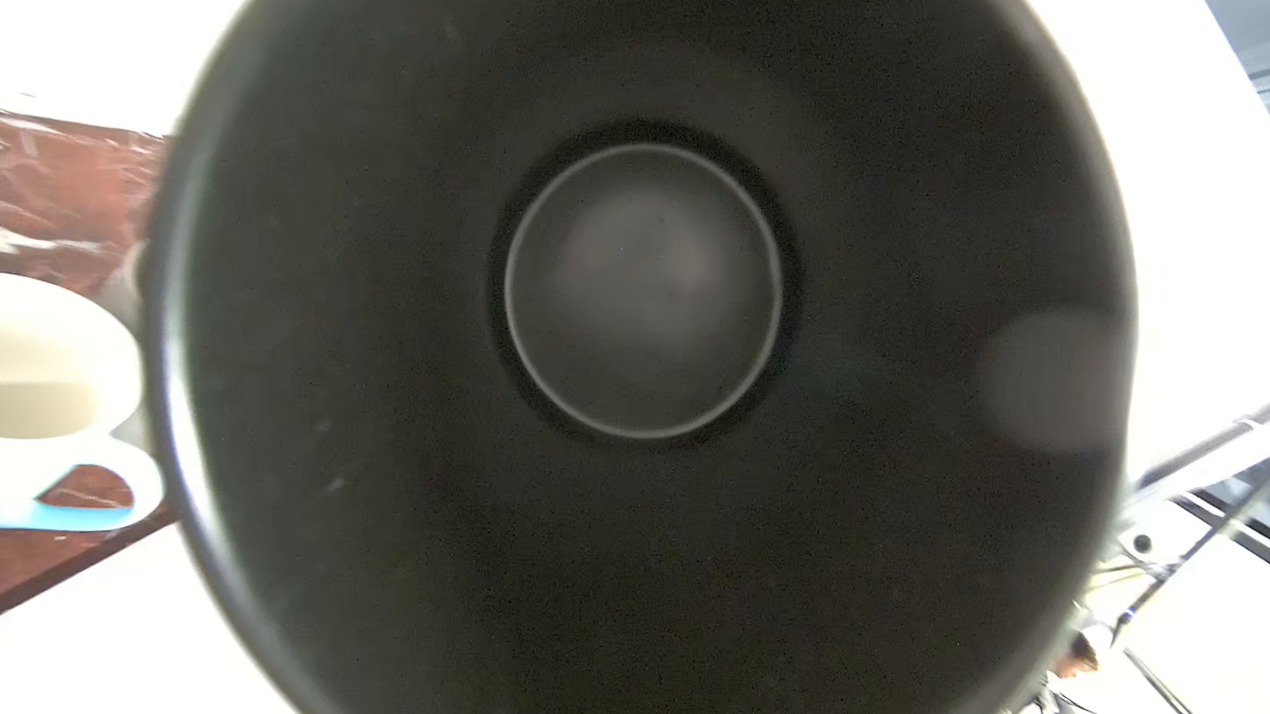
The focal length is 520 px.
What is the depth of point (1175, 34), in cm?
61.4
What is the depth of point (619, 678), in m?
0.066
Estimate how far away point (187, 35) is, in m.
0.471
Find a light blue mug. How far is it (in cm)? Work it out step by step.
Position in the image: (21, 365)
Edges: (31, 279), (31, 527)
Size in the image = 527 - 279 = 248 px
Physical size ≈ 11.4 cm
Distance = focal length × physical size / size in the image = 520 × 11.4 / 248 = 23.9 cm
